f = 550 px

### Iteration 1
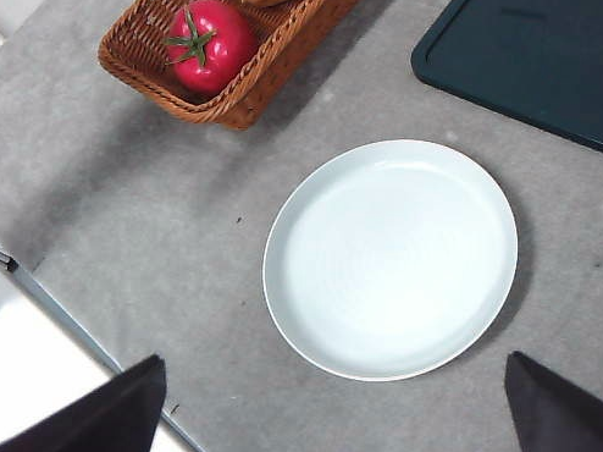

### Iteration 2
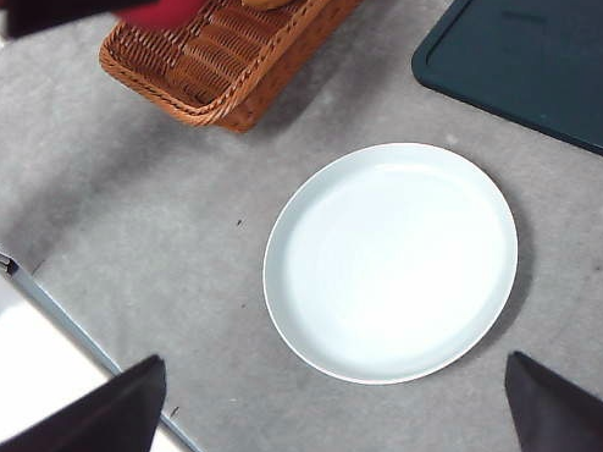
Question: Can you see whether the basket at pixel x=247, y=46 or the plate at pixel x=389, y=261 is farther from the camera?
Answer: The basket

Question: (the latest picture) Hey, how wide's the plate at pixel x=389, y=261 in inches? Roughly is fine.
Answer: 7 inches

